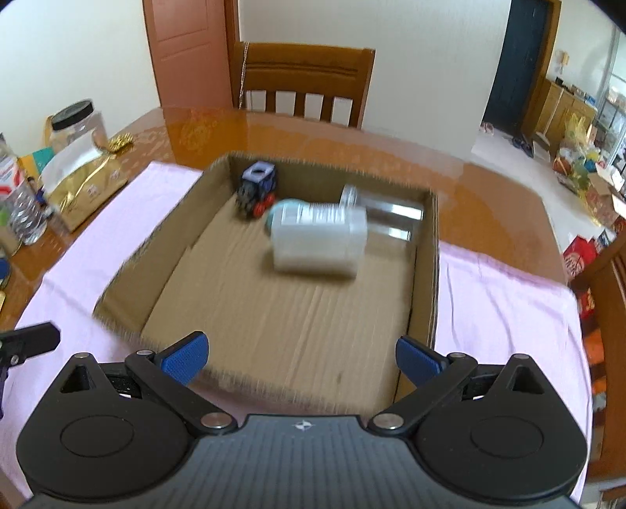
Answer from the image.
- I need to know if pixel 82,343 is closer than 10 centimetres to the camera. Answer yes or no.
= No
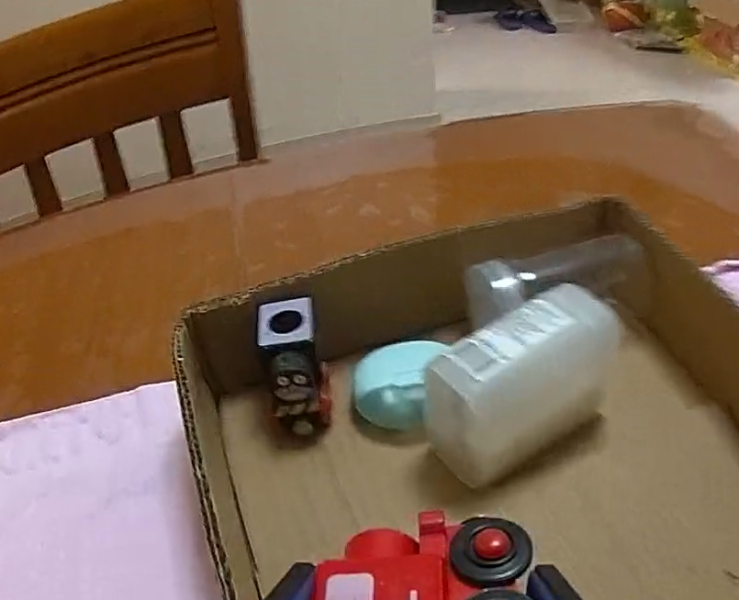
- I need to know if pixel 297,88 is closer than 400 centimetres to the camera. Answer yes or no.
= Yes
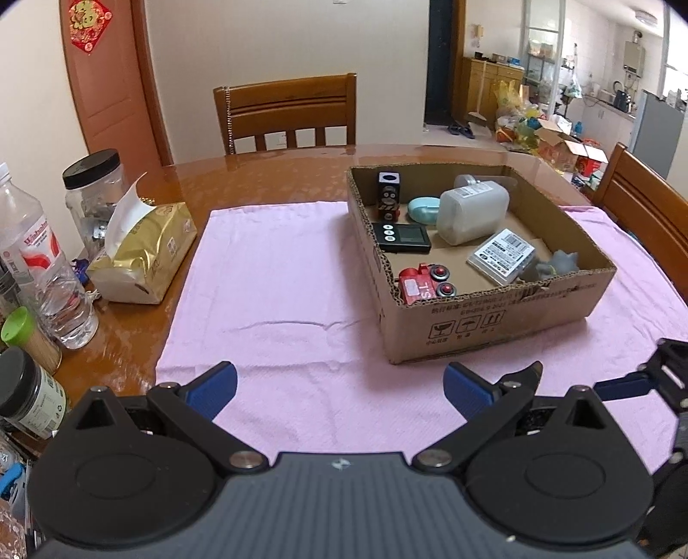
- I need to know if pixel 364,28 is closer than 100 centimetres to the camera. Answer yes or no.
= No
